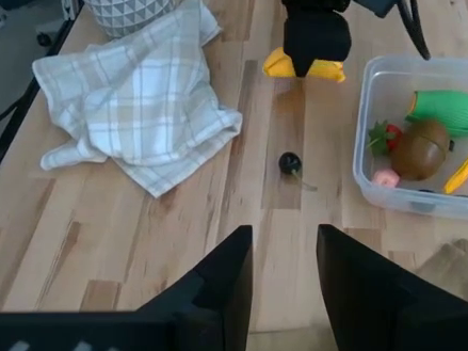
| range to the yellow toy banana at <274, 72> from gripper tips | 357 mm |
